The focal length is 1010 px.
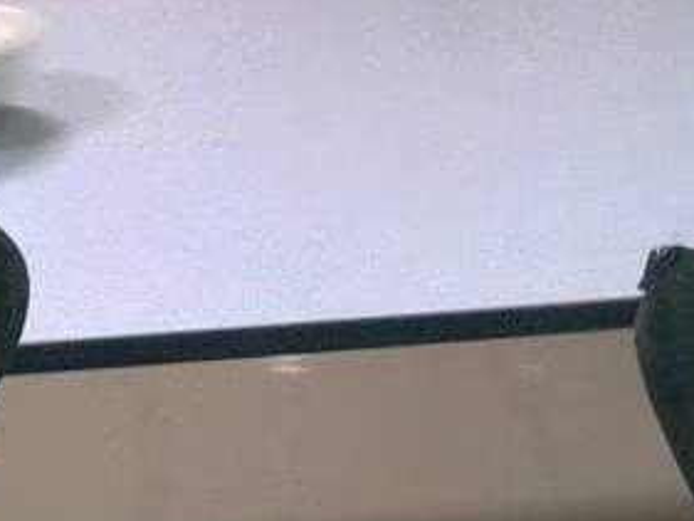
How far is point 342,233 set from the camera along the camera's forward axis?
0.45m

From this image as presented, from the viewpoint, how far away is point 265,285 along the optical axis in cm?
40.9

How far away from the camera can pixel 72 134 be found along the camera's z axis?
1.779 feet

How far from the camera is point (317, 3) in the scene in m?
0.84

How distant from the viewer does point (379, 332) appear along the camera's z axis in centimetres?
39.3

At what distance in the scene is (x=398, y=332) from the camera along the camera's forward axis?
0.39 metres
